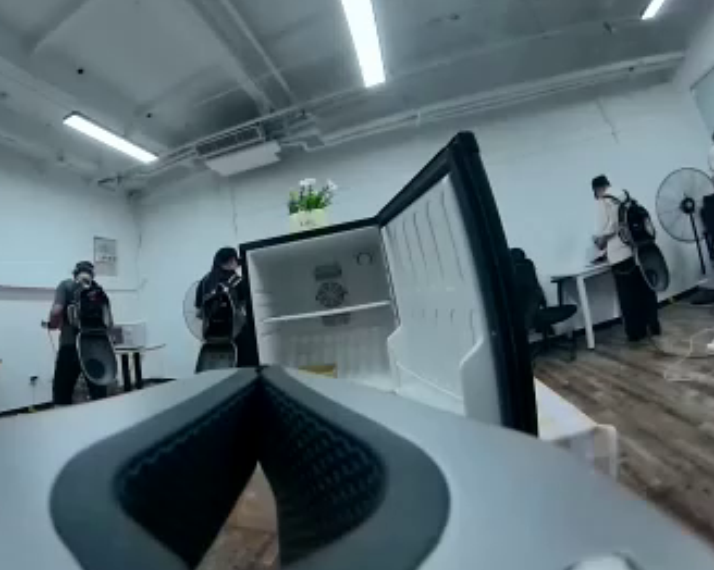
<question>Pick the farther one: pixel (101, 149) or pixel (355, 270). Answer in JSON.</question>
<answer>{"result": "pixel (101, 149)"}</answer>
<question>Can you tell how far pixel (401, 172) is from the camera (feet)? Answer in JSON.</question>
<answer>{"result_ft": 12.6}</answer>
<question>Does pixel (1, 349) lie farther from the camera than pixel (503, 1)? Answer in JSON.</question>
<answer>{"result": false}</answer>
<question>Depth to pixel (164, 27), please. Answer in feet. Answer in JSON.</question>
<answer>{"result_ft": 6.3}</answer>
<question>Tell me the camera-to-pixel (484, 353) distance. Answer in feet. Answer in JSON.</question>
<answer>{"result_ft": 1.5}</answer>
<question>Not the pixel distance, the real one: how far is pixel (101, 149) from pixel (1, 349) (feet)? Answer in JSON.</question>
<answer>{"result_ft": 8.9}</answer>
